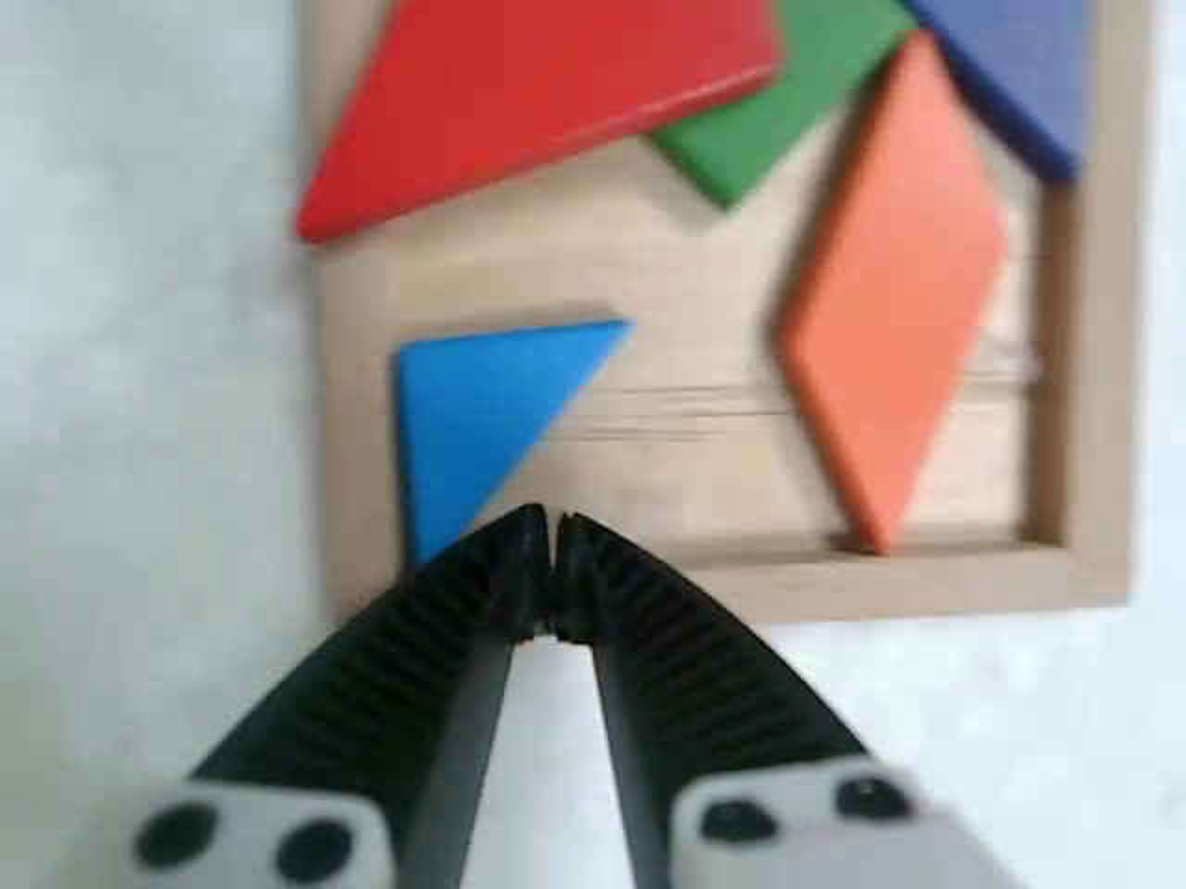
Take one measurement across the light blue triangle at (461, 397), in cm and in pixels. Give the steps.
Actual size ~ 2.6 cm
Opposite edges: (400, 346), (527, 452)
Apparent size = sqrt((527 - 400)**2 + (452 - 346)**2) = 165 px
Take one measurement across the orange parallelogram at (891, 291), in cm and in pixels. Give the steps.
Actual size ~ 3.0 cm
Opposite edges: (801, 256), (980, 327)
Apparent size = sqrt((980 - 801)**2 + (327 - 256)**2) = 193 px
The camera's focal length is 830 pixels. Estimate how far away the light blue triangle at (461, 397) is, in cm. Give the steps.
Depth = focal length * actual size / apparent size = 830 * 2.6 / 165 = 13.1 cm
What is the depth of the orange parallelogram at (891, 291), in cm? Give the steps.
Depth = focal length * actual size / apparent size = 830 * 3.0 / 193 = 12.9 cm
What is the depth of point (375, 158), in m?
0.124
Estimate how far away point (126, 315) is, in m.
0.141
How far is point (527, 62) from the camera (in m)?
0.123
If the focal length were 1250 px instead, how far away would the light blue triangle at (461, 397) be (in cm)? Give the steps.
Depth = focal length * actual size / apparent size = 1250 * 2.6 / 165 = 19.7 cm
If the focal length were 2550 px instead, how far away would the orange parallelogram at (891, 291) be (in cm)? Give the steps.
Depth = focal length * actual size / apparent size = 2550 * 3.0 / 193 = 39.6 cm
